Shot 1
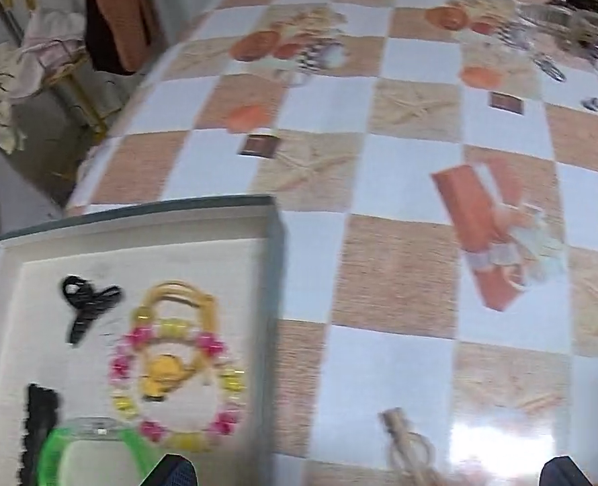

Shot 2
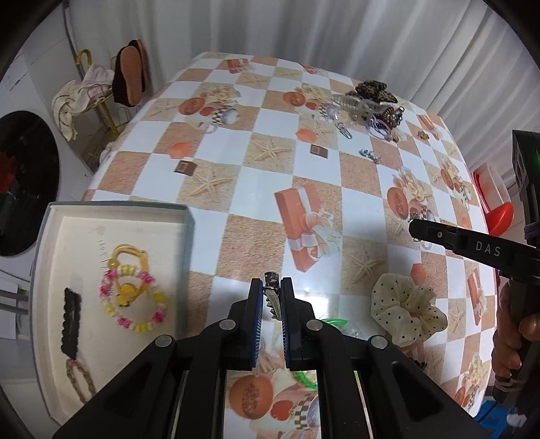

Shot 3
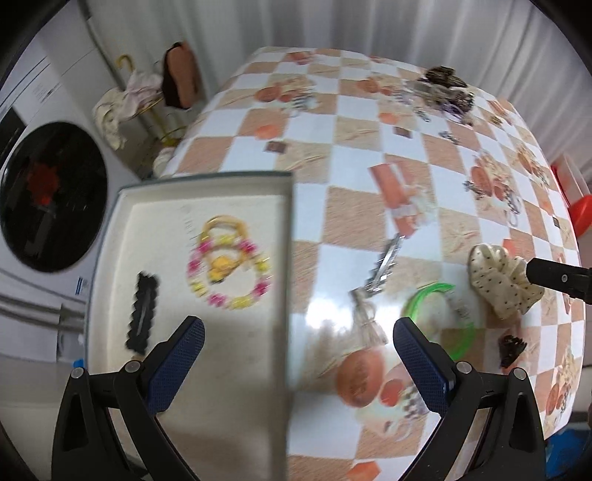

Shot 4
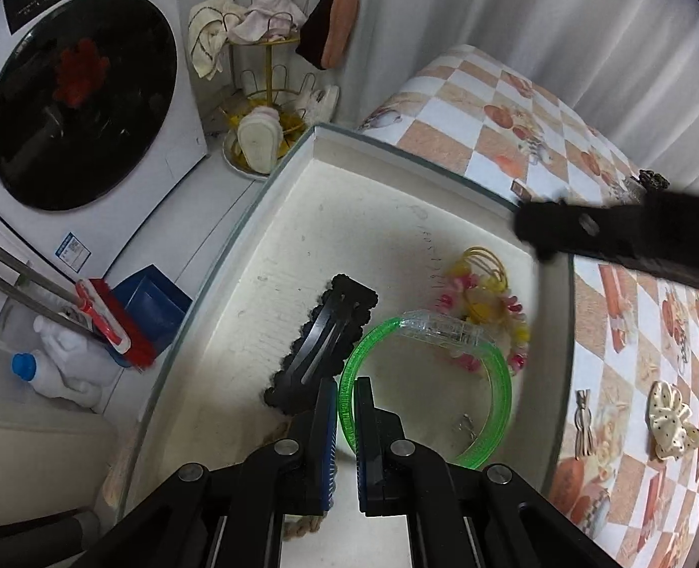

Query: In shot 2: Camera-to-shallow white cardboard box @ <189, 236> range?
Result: 7.3 in
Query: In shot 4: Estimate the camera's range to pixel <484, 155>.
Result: 10.7 in
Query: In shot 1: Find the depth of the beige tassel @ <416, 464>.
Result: 6.4 in
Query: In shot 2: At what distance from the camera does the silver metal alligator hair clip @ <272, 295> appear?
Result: 5.1 in
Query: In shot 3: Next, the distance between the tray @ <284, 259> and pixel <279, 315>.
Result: 2.0 in
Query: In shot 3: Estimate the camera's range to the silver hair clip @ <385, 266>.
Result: 8.0 in
